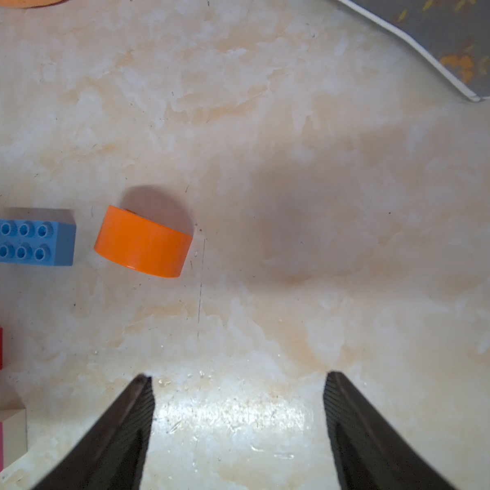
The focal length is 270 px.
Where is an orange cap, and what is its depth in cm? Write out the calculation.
Position in the image: (136, 242)
Opposite edges: (100, 229), (185, 260)
Size in pixels = √((185 - 100)² + (260 - 229)²) = 90 px
Real size ≈ 6.1 cm
Distance from the camera = focal length · real size / size in pixels = 270 · 6.1 / 90 = 18.3 cm
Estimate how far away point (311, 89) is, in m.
0.208
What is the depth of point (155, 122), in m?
0.225
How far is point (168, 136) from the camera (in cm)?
22.3
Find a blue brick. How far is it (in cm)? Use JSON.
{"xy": [18, 240], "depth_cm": 21.4}
